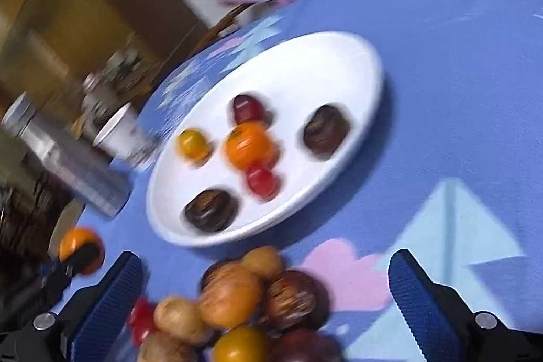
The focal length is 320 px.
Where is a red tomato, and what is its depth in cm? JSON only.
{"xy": [263, 182], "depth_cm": 24.0}
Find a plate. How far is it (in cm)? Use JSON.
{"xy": [304, 73], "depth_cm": 33.6}
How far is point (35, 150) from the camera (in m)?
0.35
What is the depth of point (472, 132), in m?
0.19
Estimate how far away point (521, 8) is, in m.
0.21
